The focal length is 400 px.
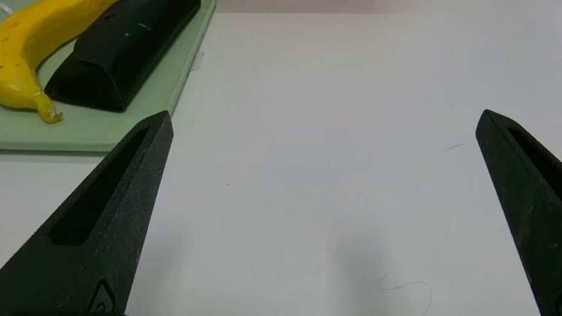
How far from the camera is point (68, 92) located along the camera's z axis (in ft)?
0.969

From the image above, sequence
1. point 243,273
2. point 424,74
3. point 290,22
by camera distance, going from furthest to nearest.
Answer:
1. point 290,22
2. point 424,74
3. point 243,273

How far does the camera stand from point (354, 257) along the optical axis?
0.688ft

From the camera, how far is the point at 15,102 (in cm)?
28.5

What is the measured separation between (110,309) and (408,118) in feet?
0.819

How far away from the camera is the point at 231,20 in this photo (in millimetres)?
396

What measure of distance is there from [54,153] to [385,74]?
25.2 cm

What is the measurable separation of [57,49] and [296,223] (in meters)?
0.277

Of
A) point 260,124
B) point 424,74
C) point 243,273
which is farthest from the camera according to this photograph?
point 424,74

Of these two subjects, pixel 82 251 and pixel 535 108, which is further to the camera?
pixel 535 108

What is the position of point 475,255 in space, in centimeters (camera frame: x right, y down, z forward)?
(10.2, 5.1, 20.9)

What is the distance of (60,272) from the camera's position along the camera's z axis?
0.224 ft

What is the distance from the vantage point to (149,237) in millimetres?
220

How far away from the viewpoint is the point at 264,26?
15.13 inches

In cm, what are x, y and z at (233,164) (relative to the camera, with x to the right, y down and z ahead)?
(-3.0, 0.4, 25.7)

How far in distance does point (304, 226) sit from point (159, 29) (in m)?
0.200

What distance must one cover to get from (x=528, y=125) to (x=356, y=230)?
0.532 ft

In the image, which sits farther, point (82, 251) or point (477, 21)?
point (477, 21)

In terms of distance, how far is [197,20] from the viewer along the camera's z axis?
391 mm

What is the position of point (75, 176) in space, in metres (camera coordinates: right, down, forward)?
(-0.128, 0.011, 0.251)

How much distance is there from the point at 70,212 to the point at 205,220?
147mm

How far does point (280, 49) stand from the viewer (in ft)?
1.164

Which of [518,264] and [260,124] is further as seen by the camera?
[260,124]
